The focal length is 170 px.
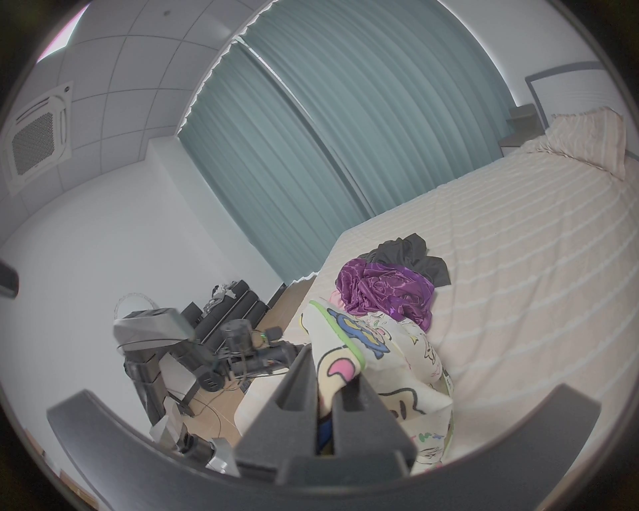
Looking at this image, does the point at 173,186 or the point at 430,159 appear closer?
the point at 430,159

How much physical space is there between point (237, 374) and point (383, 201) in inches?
62.36

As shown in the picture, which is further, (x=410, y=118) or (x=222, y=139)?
(x=222, y=139)

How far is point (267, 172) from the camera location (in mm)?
1702

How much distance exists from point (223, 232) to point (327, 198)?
140.2cm

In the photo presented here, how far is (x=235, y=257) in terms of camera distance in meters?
2.076

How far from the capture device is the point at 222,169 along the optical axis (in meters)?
1.836

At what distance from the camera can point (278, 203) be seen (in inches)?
73.65

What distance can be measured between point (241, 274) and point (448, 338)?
7.175 ft

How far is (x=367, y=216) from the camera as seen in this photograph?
1598 mm

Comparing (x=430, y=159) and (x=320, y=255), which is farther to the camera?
(x=320, y=255)

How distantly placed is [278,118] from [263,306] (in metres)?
2.155

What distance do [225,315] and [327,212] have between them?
1.590 meters

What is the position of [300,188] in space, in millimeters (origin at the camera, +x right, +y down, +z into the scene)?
(-189, -688, 1688)

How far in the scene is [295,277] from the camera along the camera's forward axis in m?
2.419

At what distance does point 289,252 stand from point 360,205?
1098 millimetres

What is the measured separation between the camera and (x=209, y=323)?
1.539 m

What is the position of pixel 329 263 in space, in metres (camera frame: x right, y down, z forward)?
(0.069, 0.055, 1.089)

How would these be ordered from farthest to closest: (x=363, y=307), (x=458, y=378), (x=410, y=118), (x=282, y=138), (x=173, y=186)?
(x=173, y=186), (x=282, y=138), (x=410, y=118), (x=363, y=307), (x=458, y=378)

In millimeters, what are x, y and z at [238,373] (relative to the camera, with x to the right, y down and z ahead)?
(-159, 235, 280)

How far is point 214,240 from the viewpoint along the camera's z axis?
6.283 feet

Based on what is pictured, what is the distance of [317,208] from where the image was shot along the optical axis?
1.754 meters

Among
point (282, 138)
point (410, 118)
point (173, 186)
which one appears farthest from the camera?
point (173, 186)
